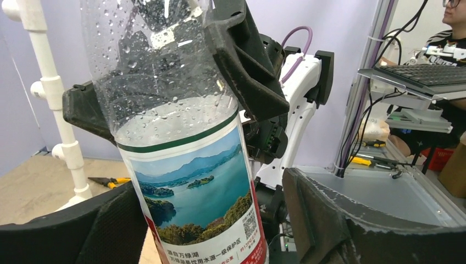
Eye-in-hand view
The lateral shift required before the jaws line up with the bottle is 17 mm to the left.
